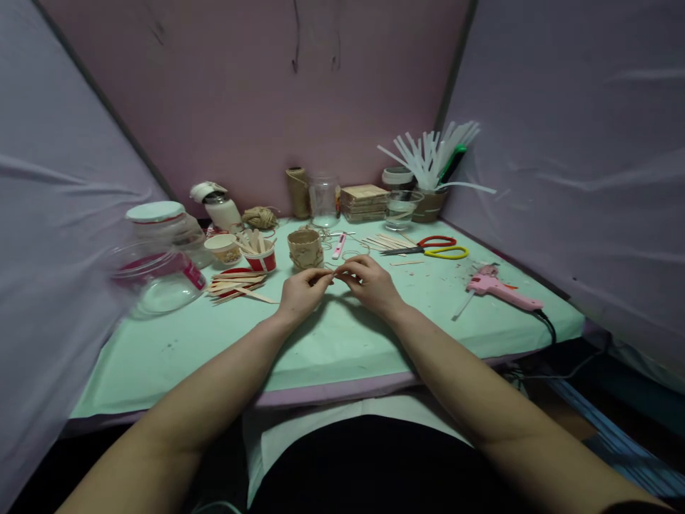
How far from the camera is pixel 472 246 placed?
57.3 centimetres

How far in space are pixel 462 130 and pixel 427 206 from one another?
22.5 centimetres

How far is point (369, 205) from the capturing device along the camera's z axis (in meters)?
0.66

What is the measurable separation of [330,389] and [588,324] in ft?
1.48

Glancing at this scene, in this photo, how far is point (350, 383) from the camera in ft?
1.02

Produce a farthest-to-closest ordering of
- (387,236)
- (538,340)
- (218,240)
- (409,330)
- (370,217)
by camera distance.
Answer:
1. (370,217)
2. (387,236)
3. (218,240)
4. (538,340)
5. (409,330)

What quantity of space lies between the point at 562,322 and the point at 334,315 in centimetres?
36.3

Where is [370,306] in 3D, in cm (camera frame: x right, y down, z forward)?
(4.1, 9.9, 34.6)

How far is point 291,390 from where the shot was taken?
297 mm

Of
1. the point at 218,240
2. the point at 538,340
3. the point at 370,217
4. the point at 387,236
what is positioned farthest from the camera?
the point at 370,217

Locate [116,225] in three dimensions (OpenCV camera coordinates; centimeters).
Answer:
(-42.5, -7.8, 37.8)

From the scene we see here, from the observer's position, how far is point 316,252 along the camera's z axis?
445mm

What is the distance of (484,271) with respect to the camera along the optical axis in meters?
0.47

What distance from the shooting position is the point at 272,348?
297mm

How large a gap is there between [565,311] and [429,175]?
46.5 cm

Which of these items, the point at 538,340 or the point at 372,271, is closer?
the point at 372,271

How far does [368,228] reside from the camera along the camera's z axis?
25.89 inches

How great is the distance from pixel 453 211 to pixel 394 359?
1.727 feet

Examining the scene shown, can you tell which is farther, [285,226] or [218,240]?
[285,226]

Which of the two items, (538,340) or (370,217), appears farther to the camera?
(370,217)

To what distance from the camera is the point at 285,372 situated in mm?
311

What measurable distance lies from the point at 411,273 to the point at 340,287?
161mm

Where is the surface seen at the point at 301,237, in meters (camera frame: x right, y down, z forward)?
(-0.088, -0.055, 0.466)
